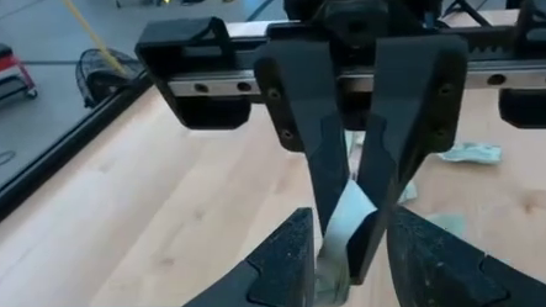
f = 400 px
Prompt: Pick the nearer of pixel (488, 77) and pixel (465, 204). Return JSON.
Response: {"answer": "pixel (488, 77)"}

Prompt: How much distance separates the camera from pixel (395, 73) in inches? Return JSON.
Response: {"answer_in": 5.1}

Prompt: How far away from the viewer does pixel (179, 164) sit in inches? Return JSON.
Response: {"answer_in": 16.6}

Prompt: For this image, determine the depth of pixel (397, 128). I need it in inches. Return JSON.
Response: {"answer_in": 4.9}

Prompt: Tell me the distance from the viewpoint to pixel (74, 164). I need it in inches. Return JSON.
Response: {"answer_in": 18.3}

